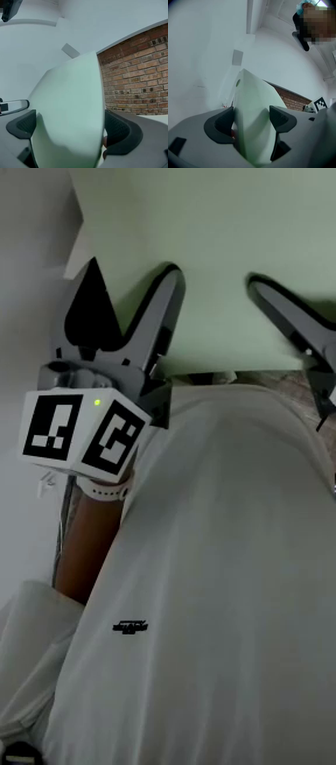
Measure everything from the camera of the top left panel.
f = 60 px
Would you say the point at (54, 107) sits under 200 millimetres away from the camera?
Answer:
Yes
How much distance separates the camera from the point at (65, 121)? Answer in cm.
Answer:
6.2 centimetres
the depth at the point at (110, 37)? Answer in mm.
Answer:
521 millimetres
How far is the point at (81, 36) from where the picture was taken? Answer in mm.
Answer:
711 millimetres
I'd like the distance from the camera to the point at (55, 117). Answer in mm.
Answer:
69 millimetres
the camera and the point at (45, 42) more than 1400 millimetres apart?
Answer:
No
